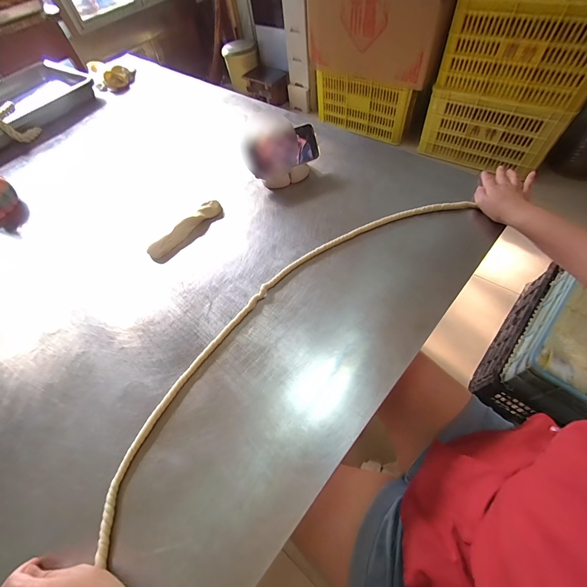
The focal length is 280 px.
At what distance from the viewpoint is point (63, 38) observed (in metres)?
1.36

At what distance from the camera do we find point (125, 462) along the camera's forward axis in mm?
363

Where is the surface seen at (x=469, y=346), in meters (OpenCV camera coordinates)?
(0.681, 0.203, 1.101)

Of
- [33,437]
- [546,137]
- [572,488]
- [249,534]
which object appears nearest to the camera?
[572,488]

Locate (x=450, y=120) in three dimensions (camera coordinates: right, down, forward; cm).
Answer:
(91.9, -101.3, 166.2)

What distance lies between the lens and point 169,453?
1.209 feet

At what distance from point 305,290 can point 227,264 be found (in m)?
0.16

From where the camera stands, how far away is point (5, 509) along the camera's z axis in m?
0.35

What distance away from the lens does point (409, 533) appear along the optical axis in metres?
0.36

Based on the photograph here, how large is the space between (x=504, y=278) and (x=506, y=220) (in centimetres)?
95.7

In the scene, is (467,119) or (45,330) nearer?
(45,330)

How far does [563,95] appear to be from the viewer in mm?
1438

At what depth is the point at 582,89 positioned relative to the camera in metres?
1.38

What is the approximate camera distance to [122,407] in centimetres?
40.6

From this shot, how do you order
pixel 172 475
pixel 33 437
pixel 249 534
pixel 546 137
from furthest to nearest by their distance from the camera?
pixel 546 137, pixel 33 437, pixel 172 475, pixel 249 534

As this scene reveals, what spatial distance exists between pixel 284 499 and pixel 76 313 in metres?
0.47

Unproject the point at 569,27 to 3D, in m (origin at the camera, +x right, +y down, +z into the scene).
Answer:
(1.314, -1.271, 1.357)

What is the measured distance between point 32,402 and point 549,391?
1.11 meters

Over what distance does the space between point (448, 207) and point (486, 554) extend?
21.36 inches

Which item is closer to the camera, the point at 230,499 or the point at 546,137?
the point at 230,499

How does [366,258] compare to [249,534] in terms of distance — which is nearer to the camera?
[249,534]

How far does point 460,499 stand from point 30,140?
4.604 ft

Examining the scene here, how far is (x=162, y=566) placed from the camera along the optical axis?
305 millimetres
